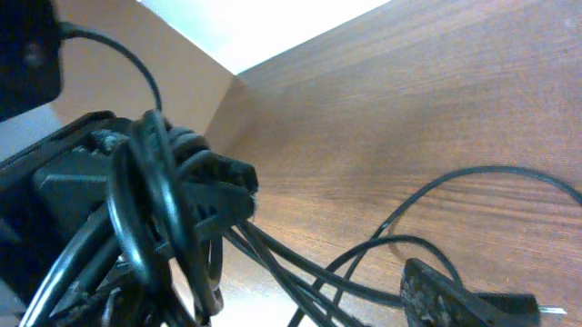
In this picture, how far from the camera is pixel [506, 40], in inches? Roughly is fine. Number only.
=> 14
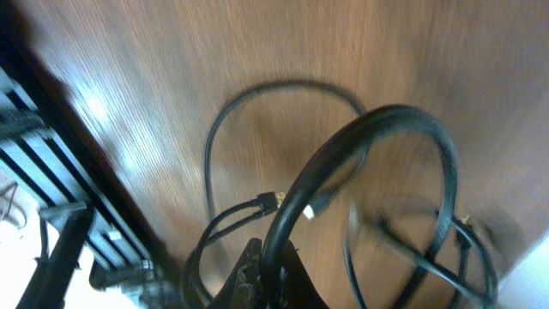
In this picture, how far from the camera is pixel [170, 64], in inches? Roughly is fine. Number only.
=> 9
